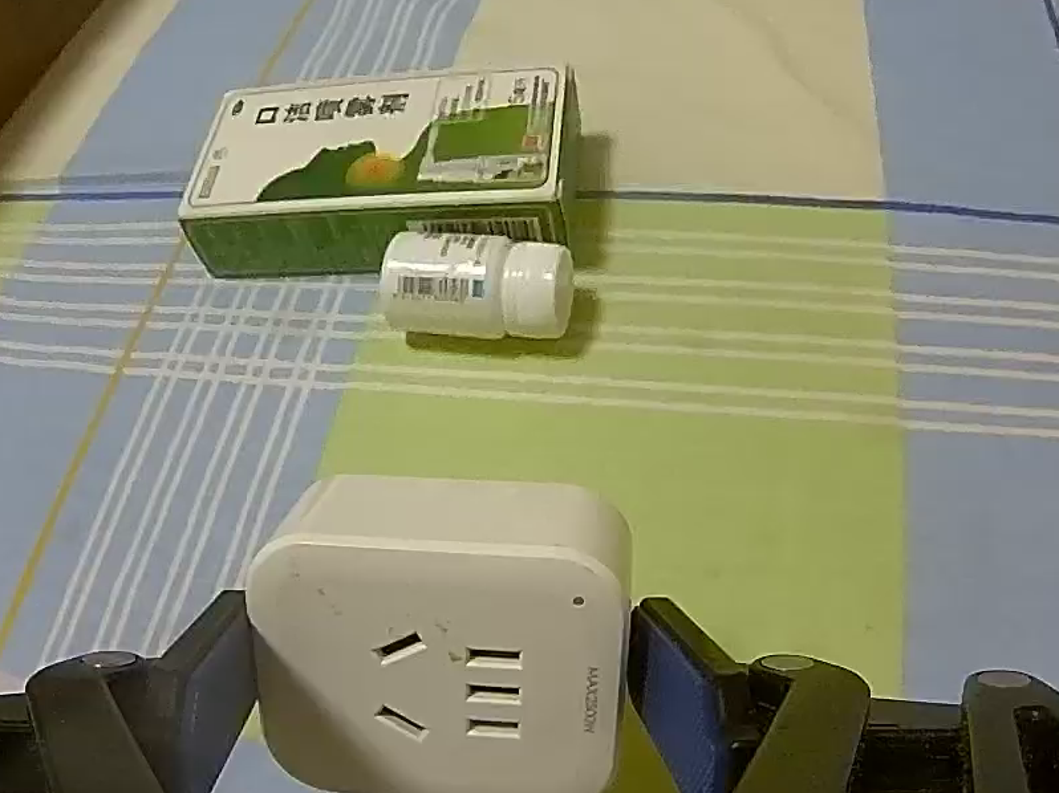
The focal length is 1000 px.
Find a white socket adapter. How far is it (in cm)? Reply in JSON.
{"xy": [437, 625], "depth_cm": 12.5}
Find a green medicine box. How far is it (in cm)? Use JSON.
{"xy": [304, 182], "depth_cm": 28.1}
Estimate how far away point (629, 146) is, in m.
0.304
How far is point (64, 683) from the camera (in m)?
0.092
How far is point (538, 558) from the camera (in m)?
0.121
